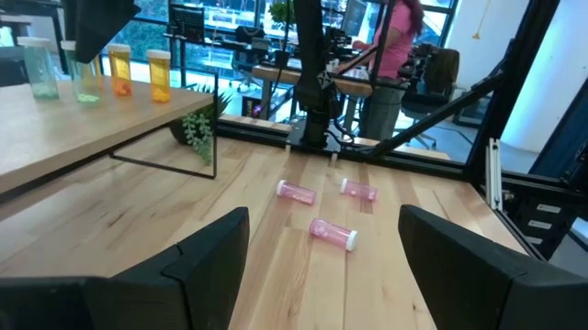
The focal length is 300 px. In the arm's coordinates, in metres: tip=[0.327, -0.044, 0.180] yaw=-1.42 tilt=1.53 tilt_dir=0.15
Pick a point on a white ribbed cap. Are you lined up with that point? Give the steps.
White ribbed cap: pixel (31, 41)
Where the gripper would land, going straight down: below the picture
Error right in the picture ≈ -0.292 m
Error up in the picture ≈ 0.234 m
Picture right, in the arm's axes = (cos(yaw), sin(yaw)) = (cos(-1.42), sin(-1.42)) = (0.150, -0.989)
Picture up, in the arm's axes = (-sin(yaw), cos(yaw)) = (0.989, 0.150)
Move = error right · picture right + error up · picture up = -0.292 · (0.150, -0.989) + 0.234 · (0.989, 0.150) = (0.188, 0.324) m
Target = tip + move = (0.327, -0.044) + (0.188, 0.324) = (0.515, 0.280) m
Distance to move = √(0.188² + 0.324²) = 0.375 m
Lined up (within 0.02 m)? 0.375 ≥ 0.02, so no
